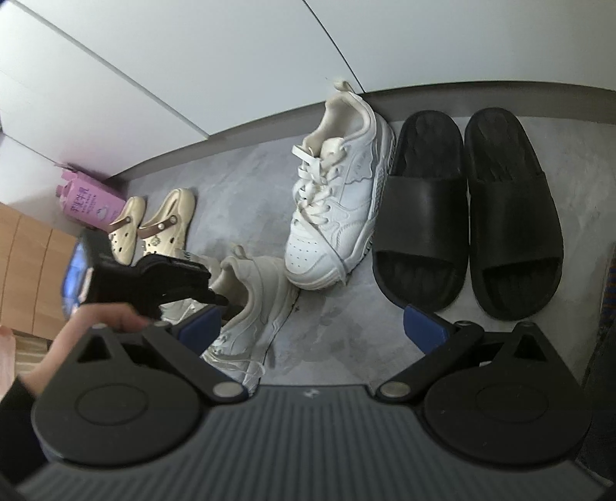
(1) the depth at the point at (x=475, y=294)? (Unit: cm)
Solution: roughly 28.8 cm
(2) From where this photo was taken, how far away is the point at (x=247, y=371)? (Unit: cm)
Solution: roughly 37.4 cm
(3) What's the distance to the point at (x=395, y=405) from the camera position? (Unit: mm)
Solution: roughly 56 mm
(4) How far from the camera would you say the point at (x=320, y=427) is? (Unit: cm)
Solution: roughly 4.8 cm
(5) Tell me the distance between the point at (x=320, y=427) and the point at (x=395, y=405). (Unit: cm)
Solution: roughly 1.9 cm
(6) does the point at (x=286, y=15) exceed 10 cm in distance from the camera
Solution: yes
